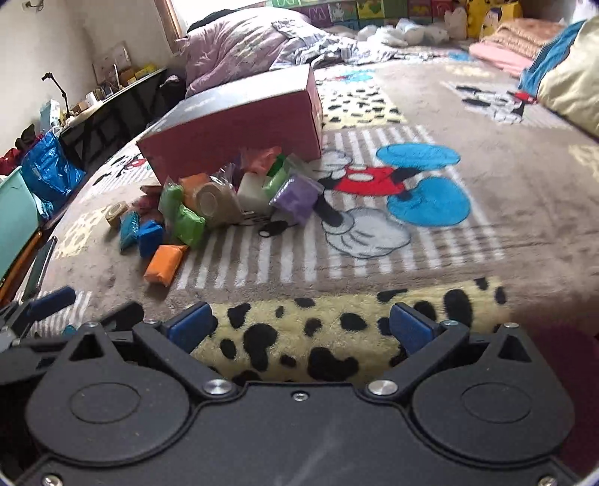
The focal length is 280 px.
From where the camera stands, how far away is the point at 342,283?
9.56 inches

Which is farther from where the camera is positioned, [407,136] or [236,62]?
[236,62]

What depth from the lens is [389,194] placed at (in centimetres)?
30.7

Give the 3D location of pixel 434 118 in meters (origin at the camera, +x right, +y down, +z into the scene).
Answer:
(0.241, -0.223, 0.428)

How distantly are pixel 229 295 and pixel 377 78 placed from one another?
2.330 ft

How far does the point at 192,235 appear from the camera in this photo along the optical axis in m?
0.305

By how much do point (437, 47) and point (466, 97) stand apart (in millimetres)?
891

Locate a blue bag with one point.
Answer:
(51, 170)

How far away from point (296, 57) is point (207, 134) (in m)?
0.948

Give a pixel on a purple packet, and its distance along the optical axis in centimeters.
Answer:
(297,196), 30.4 centimeters

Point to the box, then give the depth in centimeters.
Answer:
(239, 126), 35.8 centimeters

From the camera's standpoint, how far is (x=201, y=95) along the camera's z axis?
492mm

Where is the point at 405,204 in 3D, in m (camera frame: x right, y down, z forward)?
(0.115, -0.041, 0.291)

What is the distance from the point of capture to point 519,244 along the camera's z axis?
0.216 meters

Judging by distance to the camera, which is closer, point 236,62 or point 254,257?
point 254,257

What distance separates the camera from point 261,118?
353 mm

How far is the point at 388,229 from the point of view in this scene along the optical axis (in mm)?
272

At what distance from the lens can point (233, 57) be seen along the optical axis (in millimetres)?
1092

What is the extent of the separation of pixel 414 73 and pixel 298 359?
816 millimetres

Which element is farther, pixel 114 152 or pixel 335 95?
pixel 114 152
